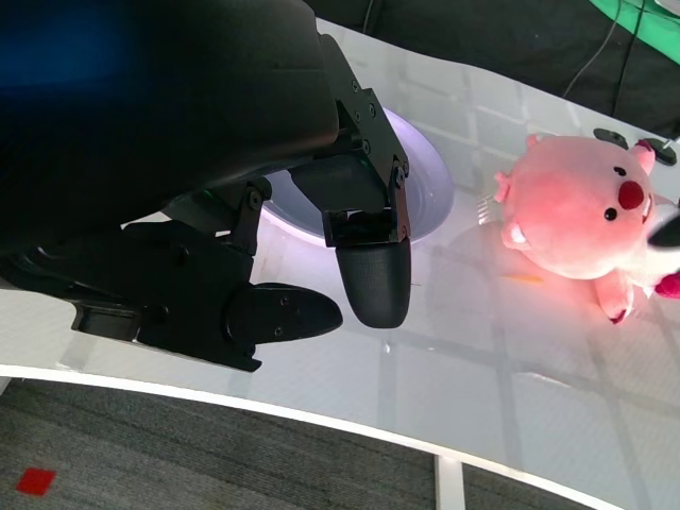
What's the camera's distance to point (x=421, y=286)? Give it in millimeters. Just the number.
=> 329
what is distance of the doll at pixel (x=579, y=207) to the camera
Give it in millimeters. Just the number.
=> 316
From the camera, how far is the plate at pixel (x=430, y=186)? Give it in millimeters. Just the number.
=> 376
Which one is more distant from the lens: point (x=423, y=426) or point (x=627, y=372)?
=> point (x=627, y=372)
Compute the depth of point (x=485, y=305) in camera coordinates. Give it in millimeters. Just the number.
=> 337
